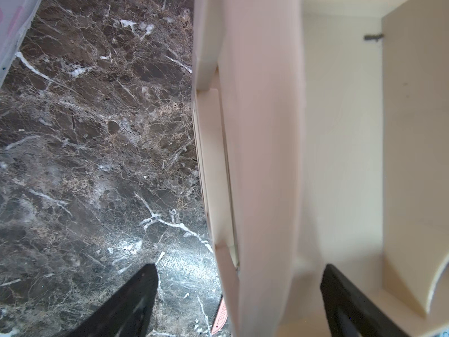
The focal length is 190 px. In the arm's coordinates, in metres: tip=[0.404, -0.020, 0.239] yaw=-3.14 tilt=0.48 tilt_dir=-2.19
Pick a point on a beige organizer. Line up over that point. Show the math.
Beige organizer: pixel (355, 137)
Spot straight below the gripper: (198, 189)
Offset right in the image ≈ 0.060 m
Offset up in the image ≈ 0.065 m
Image right, in the arm's axes = (cos(yaw), sin(yaw)) = (cos(-3.14), sin(-3.14)) = (-1.000, -0.002)
Image up, in the arm's axes = (-sin(yaw), cos(yaw)) = (0.002, -1.000)
Move = offset right × image right + offset up × image up = 0.060 × (-1.000, -0.002) + 0.065 × (0.002, -1.000) = (-0.060, -0.065) m
New position = tip + move = (0.404, -0.020) + (-0.060, -0.065) = (0.344, -0.085) m
Distance to move = √((-0.060)² + (-0.065)²) = 0.088 m
Lined up already (within 0.02 m)? 0.088 ≥ 0.02, so no
